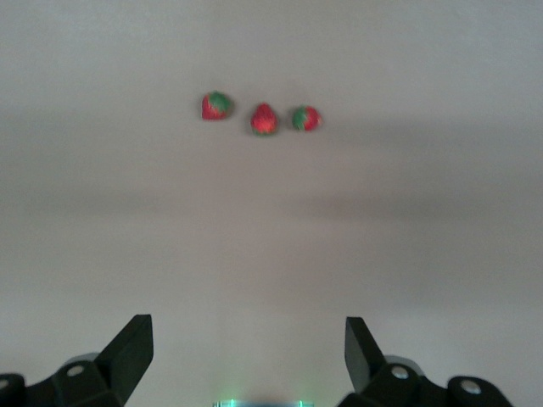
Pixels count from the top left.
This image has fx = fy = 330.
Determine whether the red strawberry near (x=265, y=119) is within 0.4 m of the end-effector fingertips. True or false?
true
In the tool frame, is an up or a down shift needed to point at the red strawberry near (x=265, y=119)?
up
